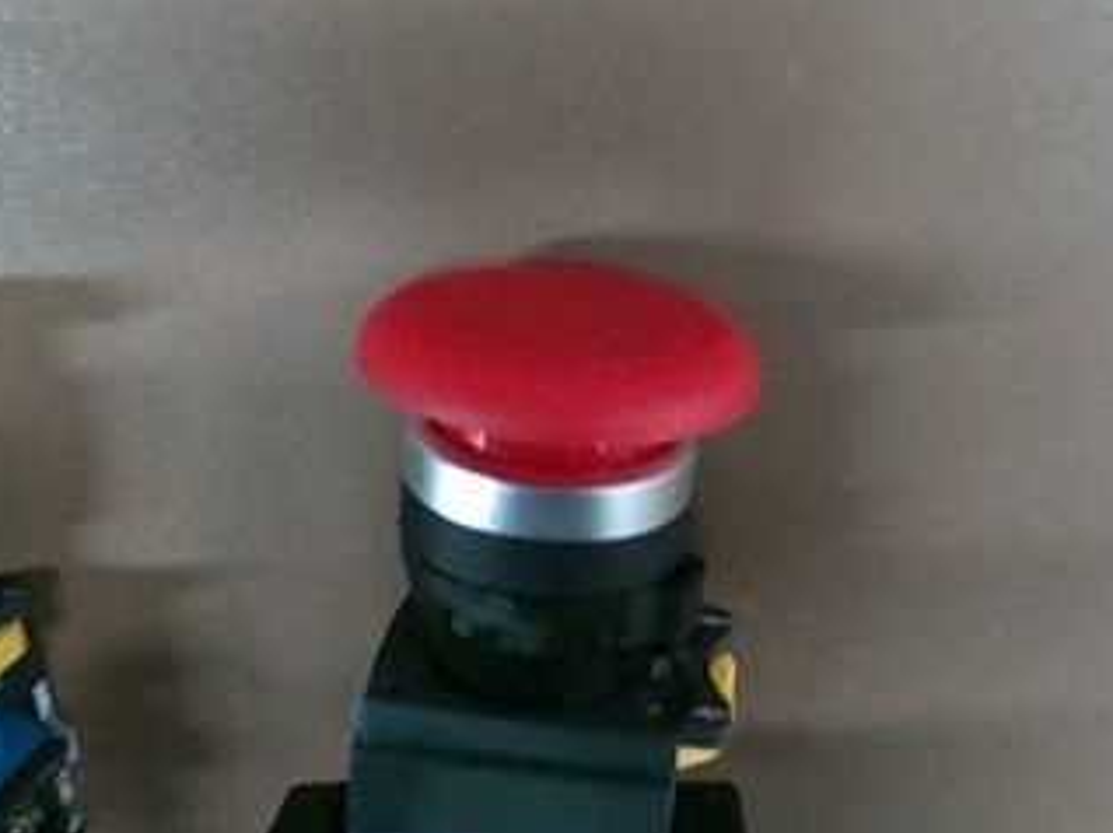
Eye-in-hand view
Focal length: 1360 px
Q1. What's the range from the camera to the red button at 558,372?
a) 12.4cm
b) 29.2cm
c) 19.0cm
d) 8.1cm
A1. a

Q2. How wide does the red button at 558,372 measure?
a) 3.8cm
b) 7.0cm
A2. a

